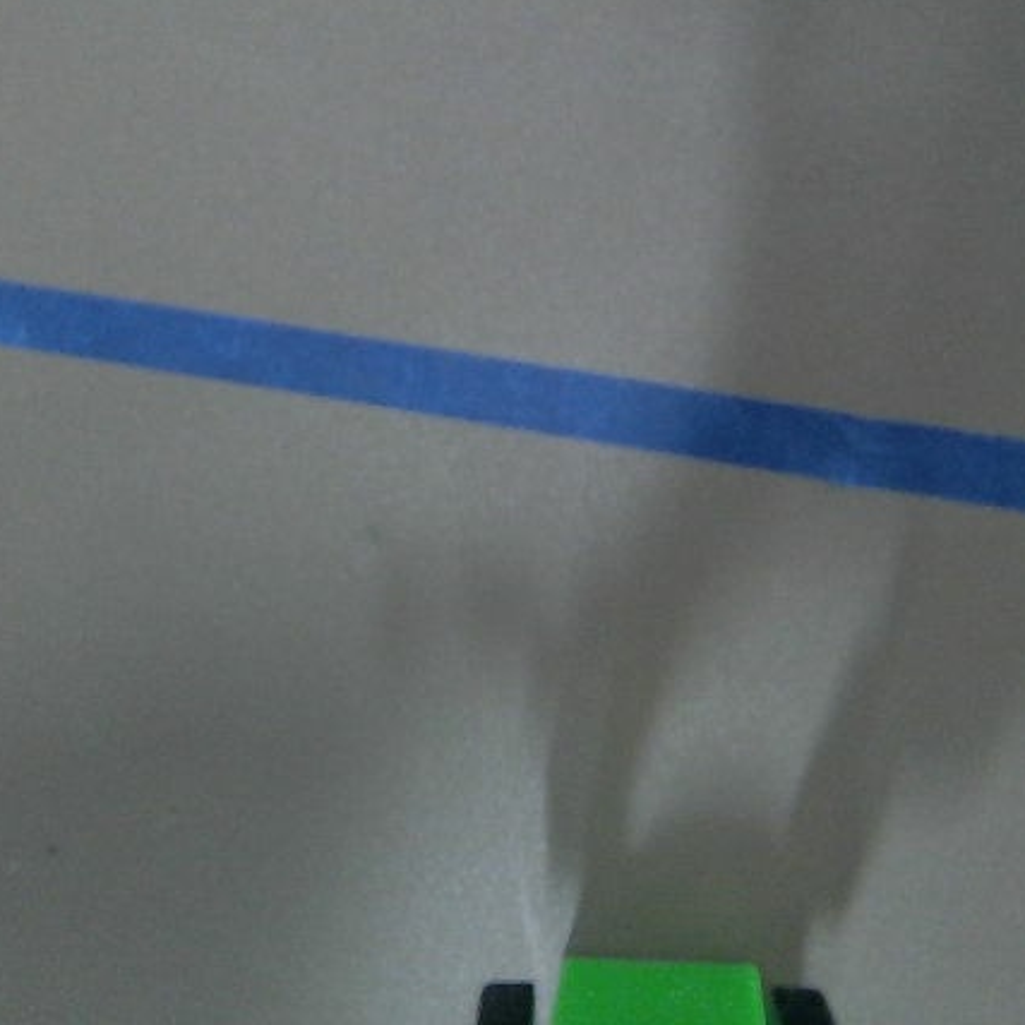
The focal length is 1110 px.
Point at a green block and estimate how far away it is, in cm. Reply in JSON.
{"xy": [598, 990], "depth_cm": 17.8}
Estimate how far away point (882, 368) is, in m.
0.168
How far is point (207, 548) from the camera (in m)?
0.185
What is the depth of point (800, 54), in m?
0.164
